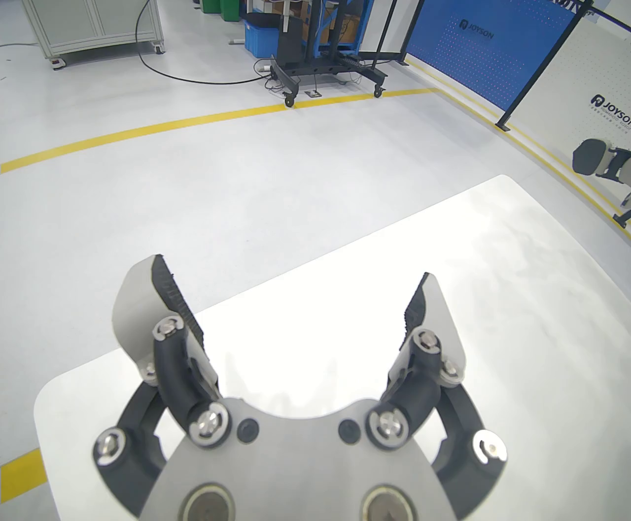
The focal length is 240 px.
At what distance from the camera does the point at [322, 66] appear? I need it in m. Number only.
1.949
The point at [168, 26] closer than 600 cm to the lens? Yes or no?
yes
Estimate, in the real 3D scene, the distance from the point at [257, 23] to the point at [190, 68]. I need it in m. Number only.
0.808
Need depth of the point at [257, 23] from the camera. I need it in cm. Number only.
209.6
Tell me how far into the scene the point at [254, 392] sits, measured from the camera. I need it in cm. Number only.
25.2
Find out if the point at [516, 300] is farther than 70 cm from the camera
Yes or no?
no
